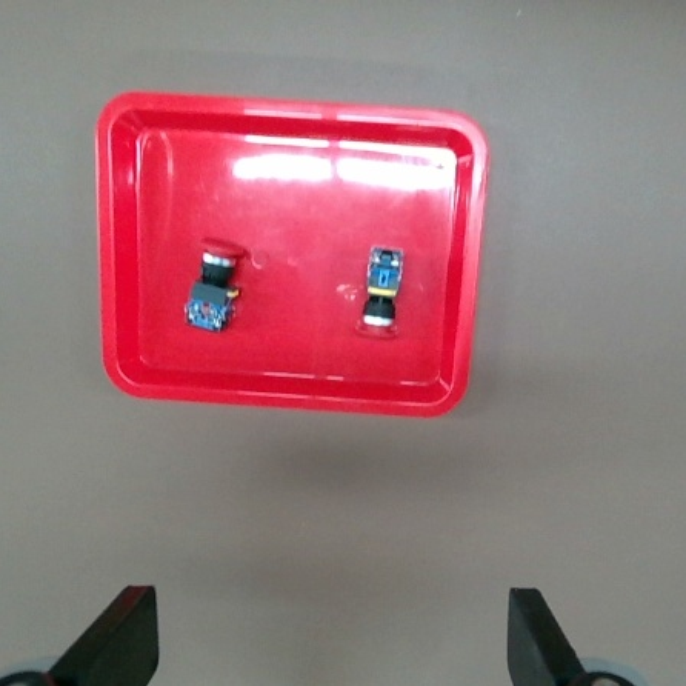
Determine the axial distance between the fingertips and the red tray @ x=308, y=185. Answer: 15.2 inches
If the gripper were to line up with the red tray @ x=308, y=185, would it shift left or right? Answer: left
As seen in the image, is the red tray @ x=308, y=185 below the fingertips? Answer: no
